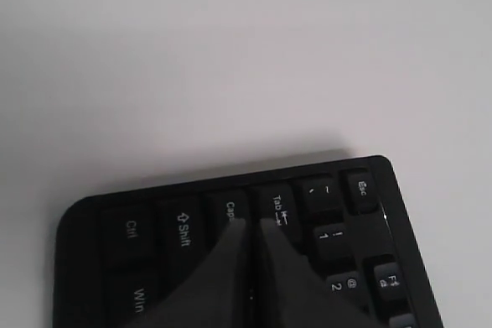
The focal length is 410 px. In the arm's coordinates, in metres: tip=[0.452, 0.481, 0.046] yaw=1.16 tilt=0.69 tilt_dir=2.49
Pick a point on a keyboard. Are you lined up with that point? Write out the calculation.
Keyboard: at (129, 247)
Where the gripper would land, going straight down: (222, 275)
Offset right in the image ≈ -0.038 m
Offset up in the image ≈ 0.009 m
Image right, in the arm's axes = (cos(yaw), sin(yaw)) = (cos(1.16), sin(1.16)) = (0.399, 0.917)
Image up, in the arm's axes = (-sin(yaw), cos(yaw)) = (-0.917, 0.399)
Move = offset right * image right + offset up * image up = -0.038 * (0.399, 0.917) + 0.009 * (-0.917, 0.399) = (-0.023, -0.031) m
New position = tip + move = (0.452, 0.481) + (-0.023, -0.031) = (0.429, 0.450) m
Distance to move = sqrt((-0.023)^2 + (-0.031)^2) = 0.039 m
Lined up (within 0.02 m)? 0.039 >= 0.02, so no
